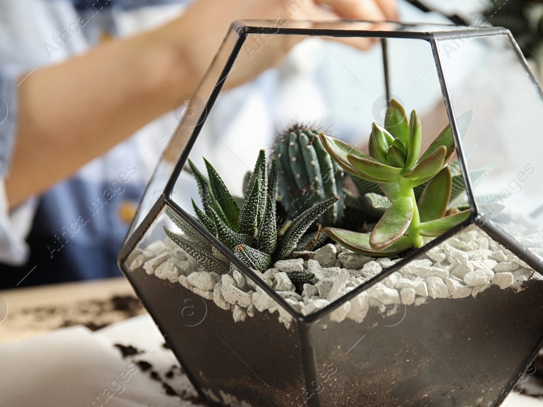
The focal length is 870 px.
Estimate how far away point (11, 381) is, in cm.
42.3
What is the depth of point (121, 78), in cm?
59.6
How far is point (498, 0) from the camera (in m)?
0.580
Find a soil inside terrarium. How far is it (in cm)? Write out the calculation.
Location: (363, 358)
Edges: (178, 358), (525, 358)
Span in pixels = 525 − 178 = 347 px
Real span ≈ 14.2 cm
Distance from the camera = focal length × real span ÷ span in pixels = 870 × 14.2 ÷ 347 = 35.6 cm
